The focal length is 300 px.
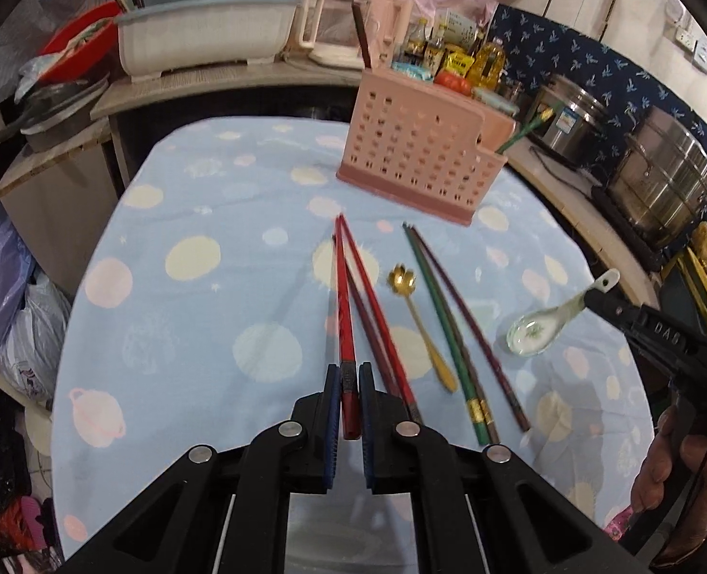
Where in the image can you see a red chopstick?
(344, 310)

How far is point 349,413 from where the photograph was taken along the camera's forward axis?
113 millimetres

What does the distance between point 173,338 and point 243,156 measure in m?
0.27

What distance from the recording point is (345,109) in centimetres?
71.9

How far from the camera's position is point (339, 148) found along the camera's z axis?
0.41 m

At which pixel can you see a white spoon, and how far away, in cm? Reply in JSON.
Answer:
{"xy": [548, 322], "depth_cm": 21.0}

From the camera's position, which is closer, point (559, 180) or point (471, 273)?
point (471, 273)

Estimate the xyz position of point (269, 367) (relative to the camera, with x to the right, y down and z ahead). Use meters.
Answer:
(-0.058, 0.055, 0.191)

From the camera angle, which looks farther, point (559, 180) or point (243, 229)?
point (559, 180)

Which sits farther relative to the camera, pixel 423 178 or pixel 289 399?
pixel 423 178

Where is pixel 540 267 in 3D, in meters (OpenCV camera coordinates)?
(0.258, -0.029, 0.348)

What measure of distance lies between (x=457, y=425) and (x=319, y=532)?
12.4cm

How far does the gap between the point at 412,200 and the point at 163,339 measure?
30.5 cm

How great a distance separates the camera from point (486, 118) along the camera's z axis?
0.971ft

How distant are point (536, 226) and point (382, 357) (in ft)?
1.27

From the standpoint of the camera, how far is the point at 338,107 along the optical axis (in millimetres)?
703

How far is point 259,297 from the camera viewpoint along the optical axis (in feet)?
0.73

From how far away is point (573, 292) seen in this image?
13.27 inches

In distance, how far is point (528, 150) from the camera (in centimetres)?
62.7
